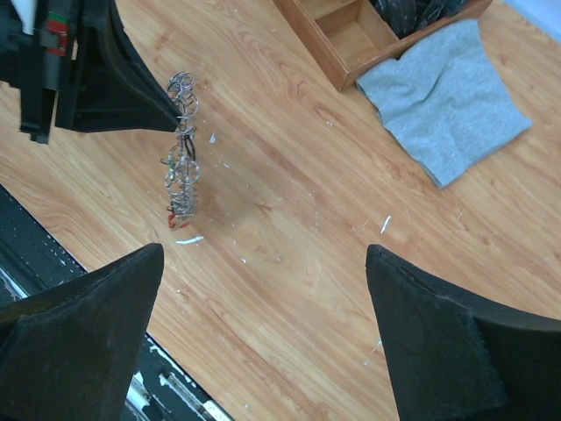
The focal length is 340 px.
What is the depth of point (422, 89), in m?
0.46
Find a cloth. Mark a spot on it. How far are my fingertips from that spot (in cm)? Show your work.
Where the fingertips would meet: at (262, 253), depth ≈ 14.9 cm
Cloth: at (441, 98), depth ≈ 45.1 cm
Forward = object depth − fingertip depth = 45.1 − 14.9 = 30.2 cm
Right of the fingertips ≈ 22.4 cm
Down from the fingertips ≈ -16.5 cm
Straight-line distance = √(forward² + right² + down²) = √(30.2² + 22.4² + (-16.5)²) = 41.1 cm
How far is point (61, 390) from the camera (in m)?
0.08
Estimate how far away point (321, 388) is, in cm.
39.4
